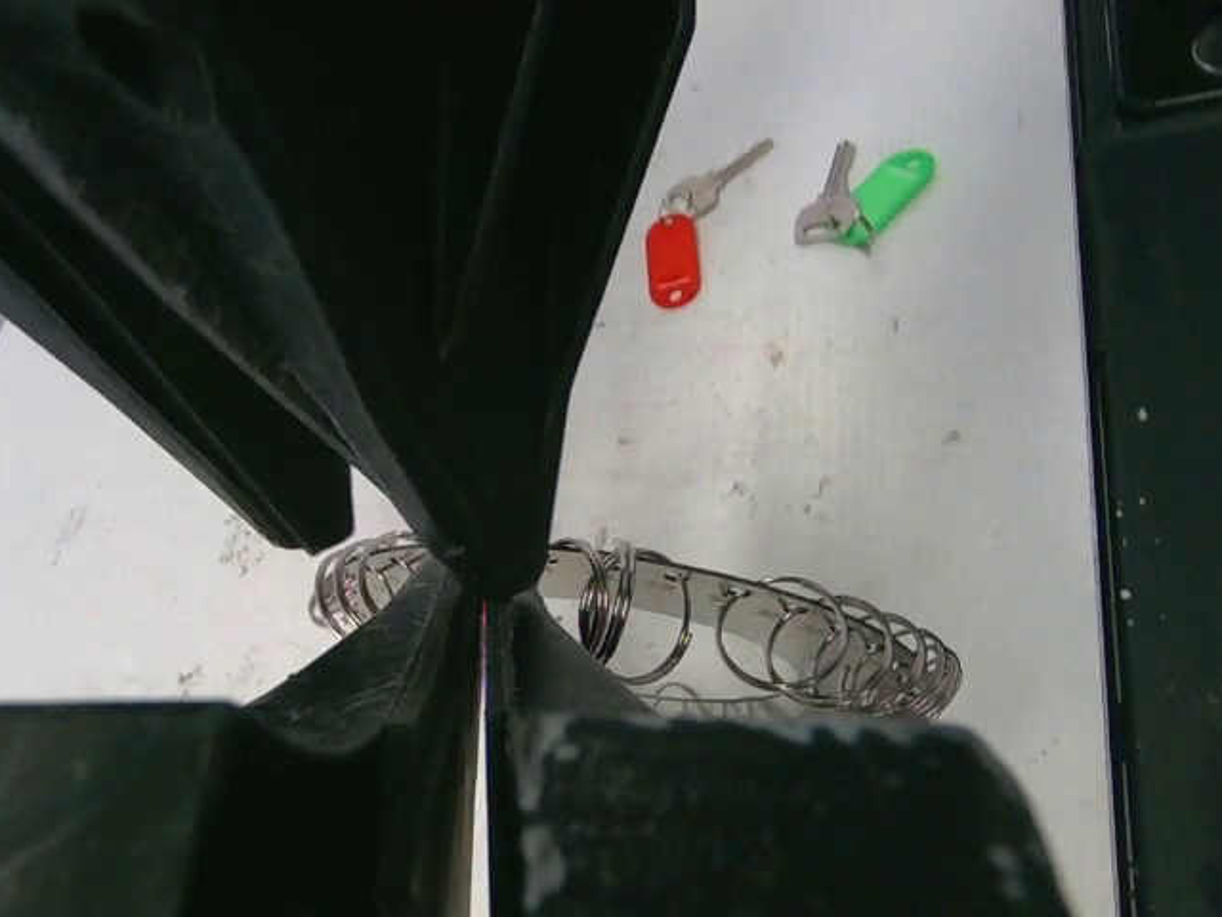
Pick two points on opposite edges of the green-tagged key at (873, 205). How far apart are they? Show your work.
True size ≈ 4.8 cm
Opposite edges: (839, 241), (925, 151)
Size in the image = √((925 - 839)² + (241 - 151)²) = 124 px
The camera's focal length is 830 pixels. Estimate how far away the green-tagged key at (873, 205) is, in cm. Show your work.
Distance = focal length · true size / size in the image = 830 · 4.8 / 124 = 32.1 cm
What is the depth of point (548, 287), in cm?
10.3
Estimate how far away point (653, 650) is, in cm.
29.1
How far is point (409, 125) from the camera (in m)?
0.078
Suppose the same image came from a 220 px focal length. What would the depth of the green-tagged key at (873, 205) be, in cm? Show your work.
Distance = focal length · true size / size in the image = 220 · 4.8 / 124 = 8.5 cm
